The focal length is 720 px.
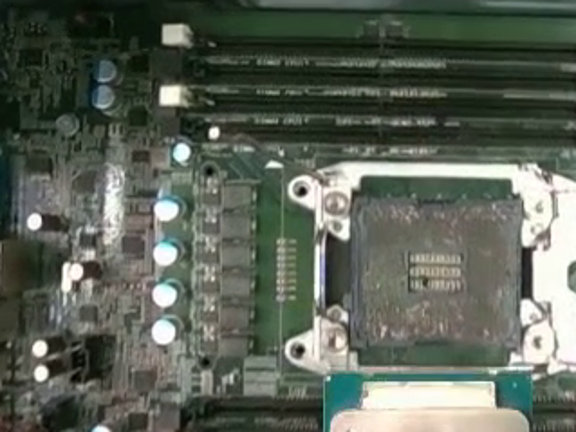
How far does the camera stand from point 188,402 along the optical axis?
25.0cm

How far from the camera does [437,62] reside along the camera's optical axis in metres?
0.245

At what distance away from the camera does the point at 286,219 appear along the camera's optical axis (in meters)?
0.252

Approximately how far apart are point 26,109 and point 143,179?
4.8cm

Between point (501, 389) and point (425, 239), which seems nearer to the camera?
point (501, 389)

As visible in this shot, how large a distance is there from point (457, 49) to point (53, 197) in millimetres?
150

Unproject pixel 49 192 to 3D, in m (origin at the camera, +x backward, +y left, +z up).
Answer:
(-0.261, 0.082, 0.008)

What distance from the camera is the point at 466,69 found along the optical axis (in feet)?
0.800

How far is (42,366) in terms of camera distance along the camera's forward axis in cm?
24.9

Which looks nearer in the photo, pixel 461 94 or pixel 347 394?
pixel 347 394

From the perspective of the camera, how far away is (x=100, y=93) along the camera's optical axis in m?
0.251

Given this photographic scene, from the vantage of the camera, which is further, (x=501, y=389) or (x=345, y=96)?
(x=345, y=96)

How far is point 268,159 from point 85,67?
72 mm

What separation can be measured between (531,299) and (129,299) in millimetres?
139

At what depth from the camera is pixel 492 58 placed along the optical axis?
24.3 cm

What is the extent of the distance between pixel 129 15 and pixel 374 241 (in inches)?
4.60

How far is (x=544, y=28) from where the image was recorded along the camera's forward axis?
0.241 m

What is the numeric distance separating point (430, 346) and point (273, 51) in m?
0.116

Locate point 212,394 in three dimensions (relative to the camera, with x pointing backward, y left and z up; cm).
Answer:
(-25.4, 2.5, -6.2)

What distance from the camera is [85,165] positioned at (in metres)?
0.260

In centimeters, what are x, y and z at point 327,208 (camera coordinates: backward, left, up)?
(-24.5, -1.4, 0.3)
